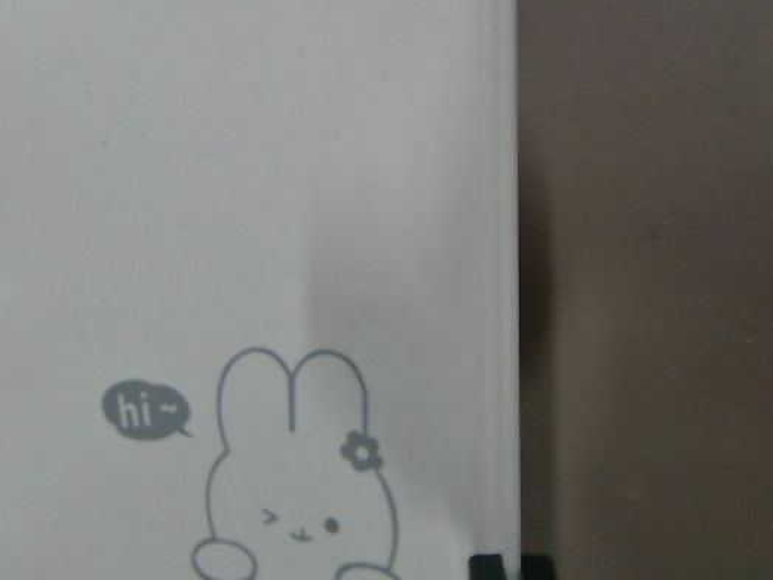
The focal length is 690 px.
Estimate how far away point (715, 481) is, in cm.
23.5
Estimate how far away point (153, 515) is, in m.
0.18
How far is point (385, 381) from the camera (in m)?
0.17
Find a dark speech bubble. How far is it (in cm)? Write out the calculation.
Position in the image: (144, 410)
Opposite edges: (146, 383), (146, 439)
Span in pixels = 439 - 383 = 56 px
Actual span: about 1.5 cm
Distance from the camera = focal length * actual span / span in pixels = 690 * 1.5 / 56 = 18.5 cm
